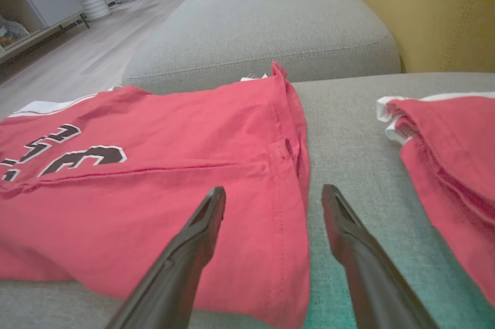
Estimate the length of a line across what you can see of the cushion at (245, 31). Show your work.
True span ≈ 48.3 cm
Opposite edges: (145, 41), (380, 20)
Span in the image = √((380 − 145)² + (41 − 20)²) = 236 px
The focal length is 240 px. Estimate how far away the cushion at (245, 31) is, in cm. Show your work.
Depth = focal length × true span / span in the image = 240 × 48.3 / 236 = 49.1 cm
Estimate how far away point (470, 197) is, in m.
0.096
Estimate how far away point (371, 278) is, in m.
0.065
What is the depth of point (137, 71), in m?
0.445
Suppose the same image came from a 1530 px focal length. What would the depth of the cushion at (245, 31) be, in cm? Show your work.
Depth = focal length × true span / span in the image = 1530 × 48.3 / 236 = 313.1 cm
